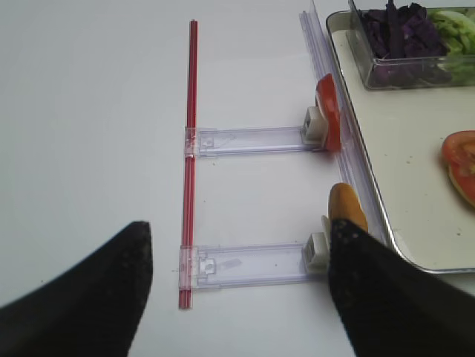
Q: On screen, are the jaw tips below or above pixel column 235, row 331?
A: In the photo, the jaw tips are above pixel column 235, row 331.
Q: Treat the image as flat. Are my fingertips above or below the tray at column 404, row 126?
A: The fingertips appear below the tray at column 404, row 126 in the image.
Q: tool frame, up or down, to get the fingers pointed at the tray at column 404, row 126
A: Move the gripper down.
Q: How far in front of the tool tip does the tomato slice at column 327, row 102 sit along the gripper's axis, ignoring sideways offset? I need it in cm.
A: 25.7 cm along the approach axis.
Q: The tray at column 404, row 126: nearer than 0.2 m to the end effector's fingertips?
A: No.
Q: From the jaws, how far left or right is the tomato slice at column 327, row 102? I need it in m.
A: Roughly 0.091 m right.
